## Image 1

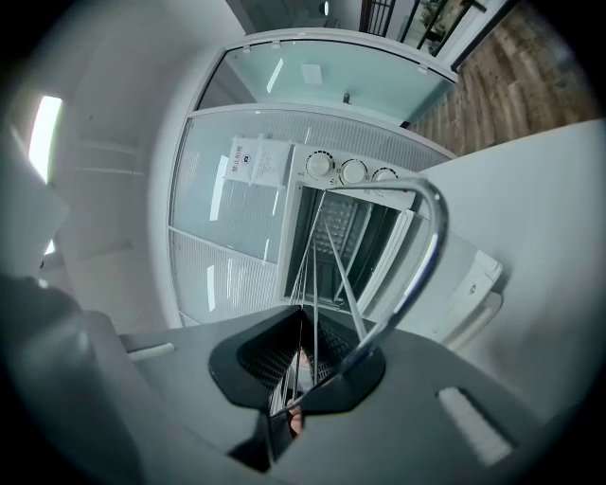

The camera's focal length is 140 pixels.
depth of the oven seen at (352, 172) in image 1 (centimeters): 22
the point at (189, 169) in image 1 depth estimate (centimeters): 94
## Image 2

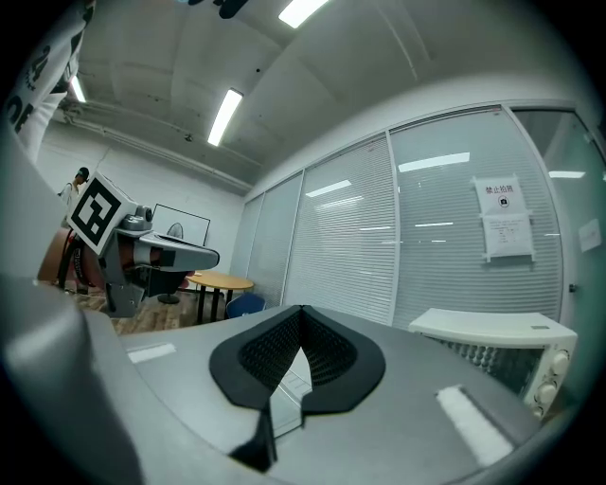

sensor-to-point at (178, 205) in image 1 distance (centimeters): 102
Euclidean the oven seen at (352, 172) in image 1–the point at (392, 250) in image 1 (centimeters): 17
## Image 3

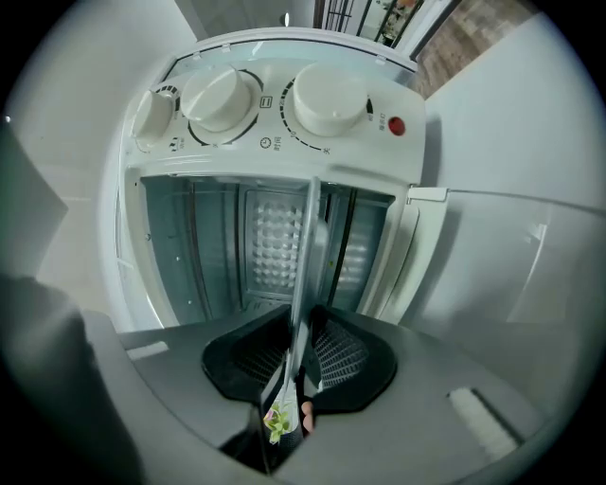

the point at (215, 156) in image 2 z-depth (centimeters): 280
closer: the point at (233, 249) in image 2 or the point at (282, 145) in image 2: point at (282, 145) in image 2
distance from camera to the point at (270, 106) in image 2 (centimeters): 191
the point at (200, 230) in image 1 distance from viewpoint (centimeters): 103
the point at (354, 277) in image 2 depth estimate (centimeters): 96
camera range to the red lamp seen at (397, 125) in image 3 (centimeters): 6
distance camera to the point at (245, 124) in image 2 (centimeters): 227
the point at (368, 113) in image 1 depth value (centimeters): 121
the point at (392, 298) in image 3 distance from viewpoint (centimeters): 9
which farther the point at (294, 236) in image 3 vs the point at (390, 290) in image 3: point at (294, 236) in image 3
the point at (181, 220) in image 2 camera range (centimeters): 236
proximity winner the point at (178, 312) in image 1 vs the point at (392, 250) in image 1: point at (392, 250) in image 1
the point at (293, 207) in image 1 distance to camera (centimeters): 28
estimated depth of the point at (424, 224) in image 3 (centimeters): 7
